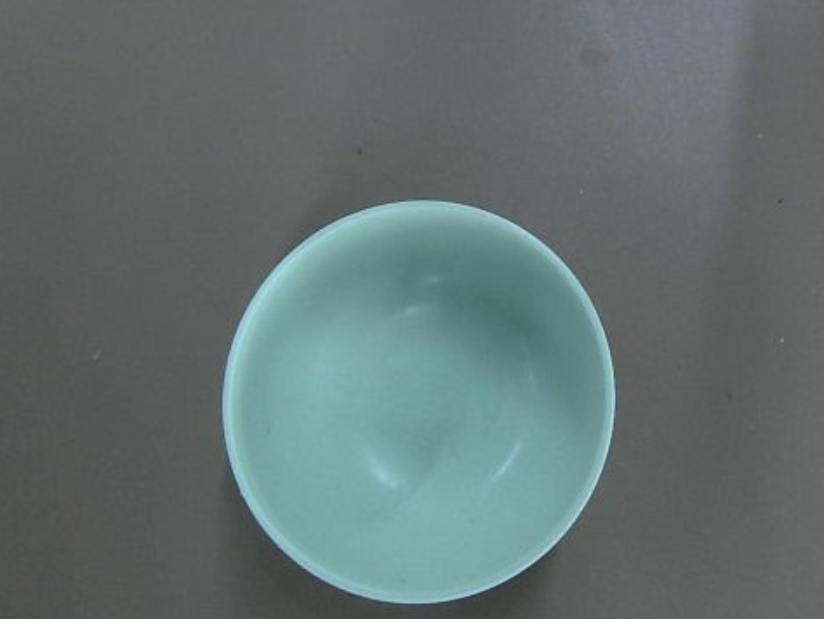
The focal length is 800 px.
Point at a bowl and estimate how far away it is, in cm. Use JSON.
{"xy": [419, 378], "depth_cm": 32.7}
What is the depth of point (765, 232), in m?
0.344
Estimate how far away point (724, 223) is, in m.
0.345
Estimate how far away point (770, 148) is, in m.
0.352
